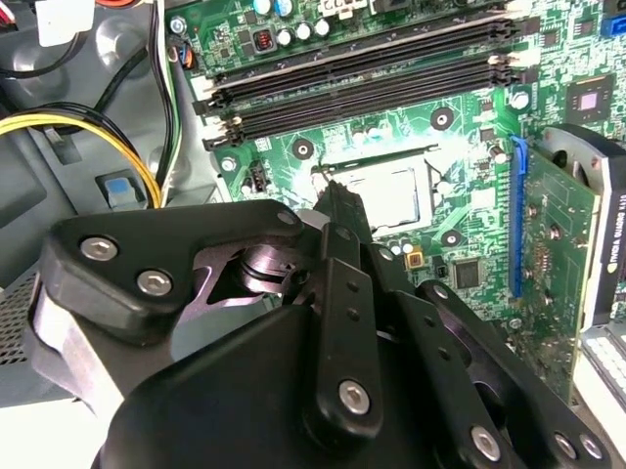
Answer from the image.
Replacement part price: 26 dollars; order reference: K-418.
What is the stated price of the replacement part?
26 dollars

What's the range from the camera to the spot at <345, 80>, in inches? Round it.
8

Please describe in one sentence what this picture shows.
A black robotic gripper is positioned above the inside of an open computer, where a green circuit board, memory slots, a plugged-in card and several cables are visible.

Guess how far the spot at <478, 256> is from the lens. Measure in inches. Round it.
10

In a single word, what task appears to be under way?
Assembly

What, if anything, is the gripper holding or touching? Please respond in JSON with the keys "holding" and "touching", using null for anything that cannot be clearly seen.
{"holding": null, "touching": null}

